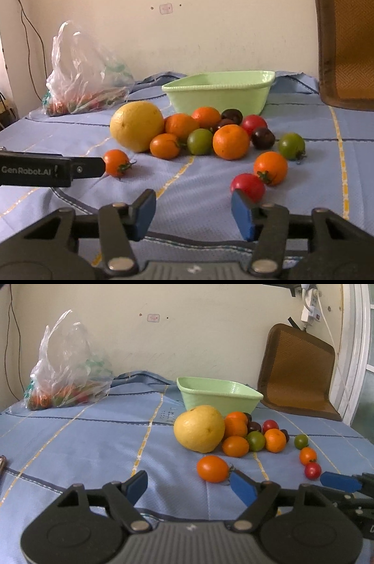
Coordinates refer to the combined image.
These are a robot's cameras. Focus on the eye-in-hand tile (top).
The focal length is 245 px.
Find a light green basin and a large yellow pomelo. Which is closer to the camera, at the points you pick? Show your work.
Light green basin: at (219, 90), depth ≈ 33.0 cm
Large yellow pomelo: at (137, 125), depth ≈ 26.6 cm
Compare the depths: 26.6 < 33.0
Answer: large yellow pomelo
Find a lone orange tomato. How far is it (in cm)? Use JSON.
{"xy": [116, 162], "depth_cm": 23.6}
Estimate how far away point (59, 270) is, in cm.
4.9
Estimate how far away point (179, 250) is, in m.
0.146
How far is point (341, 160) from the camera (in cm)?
20.7
